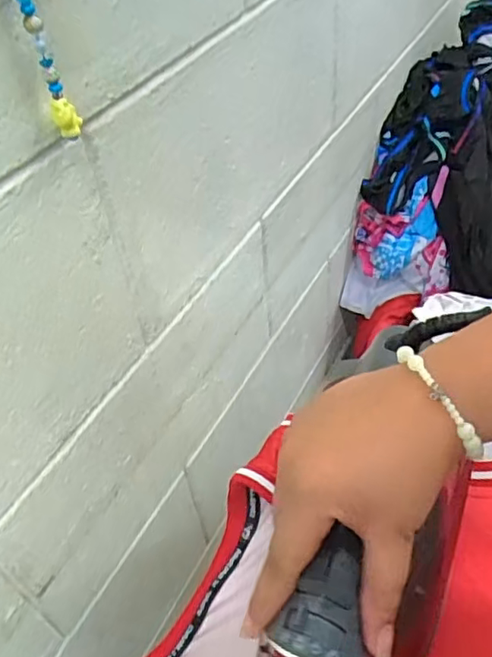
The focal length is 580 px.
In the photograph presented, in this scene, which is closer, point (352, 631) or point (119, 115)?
point (352, 631)

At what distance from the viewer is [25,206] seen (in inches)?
13.67

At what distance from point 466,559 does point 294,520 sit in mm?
206

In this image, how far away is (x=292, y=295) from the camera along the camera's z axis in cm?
82.8

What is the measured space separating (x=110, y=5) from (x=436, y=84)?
2.344ft

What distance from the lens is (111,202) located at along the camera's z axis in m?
0.416

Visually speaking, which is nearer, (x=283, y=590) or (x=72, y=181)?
(x=283, y=590)

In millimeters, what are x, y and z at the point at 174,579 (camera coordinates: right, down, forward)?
(-88, 309, 733)

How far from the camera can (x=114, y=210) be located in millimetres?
421

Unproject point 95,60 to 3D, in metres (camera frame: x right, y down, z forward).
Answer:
(-0.093, -0.166, 0.360)

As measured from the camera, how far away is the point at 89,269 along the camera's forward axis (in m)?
0.420

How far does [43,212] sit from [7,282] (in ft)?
0.159

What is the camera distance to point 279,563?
28.0 cm

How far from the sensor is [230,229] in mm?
589

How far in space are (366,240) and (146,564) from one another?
60.0 cm

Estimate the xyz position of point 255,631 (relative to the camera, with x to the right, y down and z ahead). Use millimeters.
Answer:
(5, 150, 294)

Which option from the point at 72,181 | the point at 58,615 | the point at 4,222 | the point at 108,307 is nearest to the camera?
the point at 4,222

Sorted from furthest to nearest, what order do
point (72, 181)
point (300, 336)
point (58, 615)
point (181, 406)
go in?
point (300, 336) > point (181, 406) > point (58, 615) > point (72, 181)

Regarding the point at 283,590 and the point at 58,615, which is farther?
the point at 58,615

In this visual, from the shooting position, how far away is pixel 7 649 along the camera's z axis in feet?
1.574

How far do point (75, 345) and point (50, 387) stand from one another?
35mm

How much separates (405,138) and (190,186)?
557 mm

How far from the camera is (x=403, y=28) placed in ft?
3.264
